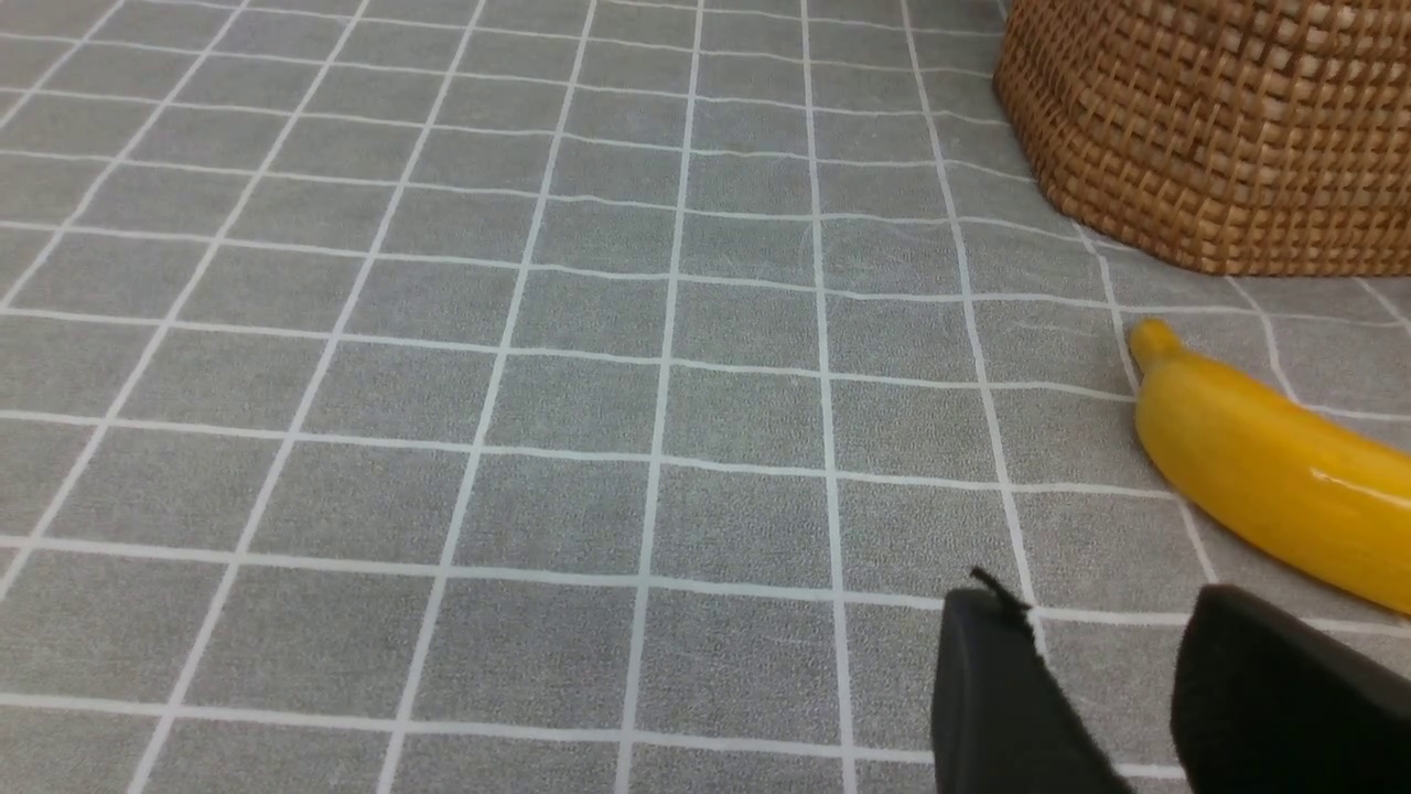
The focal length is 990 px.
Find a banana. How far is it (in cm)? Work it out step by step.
Position in the image: (1301, 483)
Edges: (1237, 534), (1304, 410)
Size in pixels = √((1304 - 1237)² + (534 - 410)²) = 141 px
Physical size ≈ 3.5 cm
Depth = focal length · physical size / size in pixels = 990 · 3.5 / 141 = 24.6 cm
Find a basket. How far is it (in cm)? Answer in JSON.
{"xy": [1207, 111], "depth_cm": 30.8}
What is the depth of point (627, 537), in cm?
24.3
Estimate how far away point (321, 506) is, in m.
0.24
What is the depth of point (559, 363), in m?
0.28
